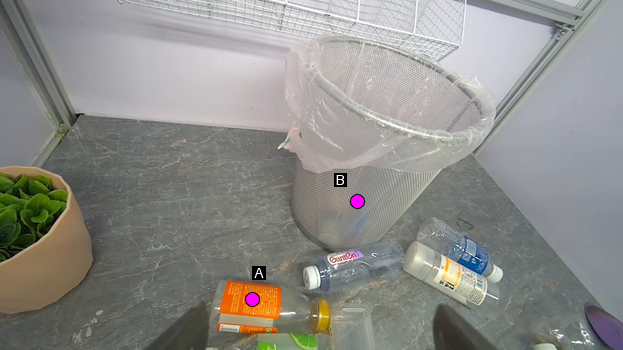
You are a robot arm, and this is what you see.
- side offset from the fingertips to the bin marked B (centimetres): right by 6.7
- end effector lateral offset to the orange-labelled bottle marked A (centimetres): left by 7.8
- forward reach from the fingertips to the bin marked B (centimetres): 24.6
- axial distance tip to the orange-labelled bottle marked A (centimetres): 16.3
